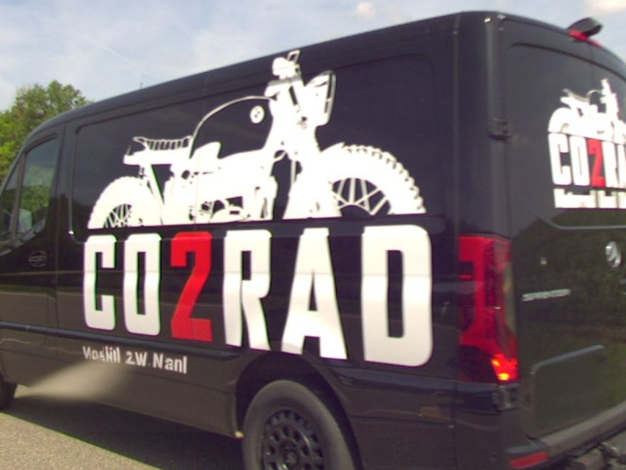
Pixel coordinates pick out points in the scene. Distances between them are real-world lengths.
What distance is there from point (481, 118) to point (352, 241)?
2.52ft

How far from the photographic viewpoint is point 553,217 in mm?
2543

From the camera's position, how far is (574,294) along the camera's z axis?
7.99 ft

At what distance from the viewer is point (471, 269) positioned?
279 cm

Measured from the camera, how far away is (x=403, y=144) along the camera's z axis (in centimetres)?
306

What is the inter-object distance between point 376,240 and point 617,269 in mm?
1030

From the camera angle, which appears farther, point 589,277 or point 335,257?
point 335,257

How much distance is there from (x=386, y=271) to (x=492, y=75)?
34.8 inches

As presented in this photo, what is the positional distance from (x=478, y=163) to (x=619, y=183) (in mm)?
560

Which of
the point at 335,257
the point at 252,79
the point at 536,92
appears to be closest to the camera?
the point at 536,92

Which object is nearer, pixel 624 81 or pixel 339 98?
pixel 624 81

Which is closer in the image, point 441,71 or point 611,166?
point 611,166

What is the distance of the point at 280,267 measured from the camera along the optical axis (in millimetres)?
3500

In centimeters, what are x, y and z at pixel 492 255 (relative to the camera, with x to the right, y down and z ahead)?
(67, 7, 272)

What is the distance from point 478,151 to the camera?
2850mm

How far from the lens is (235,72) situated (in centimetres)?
376

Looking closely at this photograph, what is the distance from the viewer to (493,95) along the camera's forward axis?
110 inches

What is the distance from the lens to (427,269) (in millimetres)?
2920

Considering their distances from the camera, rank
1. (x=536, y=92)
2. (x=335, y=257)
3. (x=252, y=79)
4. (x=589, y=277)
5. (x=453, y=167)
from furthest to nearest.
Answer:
(x=252, y=79)
(x=335, y=257)
(x=453, y=167)
(x=536, y=92)
(x=589, y=277)

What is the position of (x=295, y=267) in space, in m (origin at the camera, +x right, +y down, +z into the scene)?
(-0.08, 0.15, 3.42)

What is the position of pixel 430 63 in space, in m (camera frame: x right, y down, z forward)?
(0.50, -0.71, 3.08)

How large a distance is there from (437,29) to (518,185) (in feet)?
2.36

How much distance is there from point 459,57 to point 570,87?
0.46 meters
